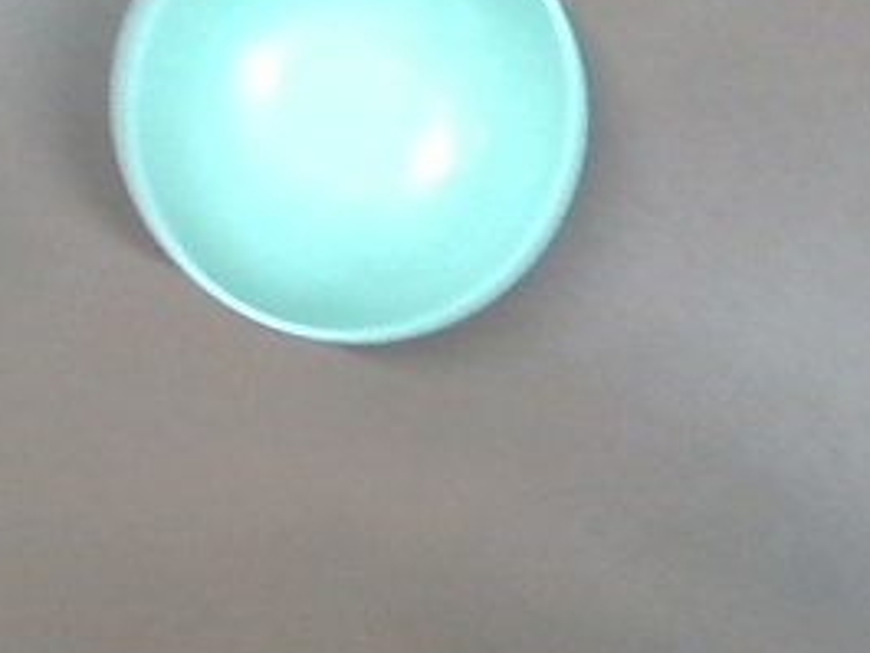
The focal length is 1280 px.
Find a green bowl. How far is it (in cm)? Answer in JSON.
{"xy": [346, 90], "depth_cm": 41.3}
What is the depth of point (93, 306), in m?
0.426
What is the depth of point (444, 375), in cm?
43.7
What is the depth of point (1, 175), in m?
0.419
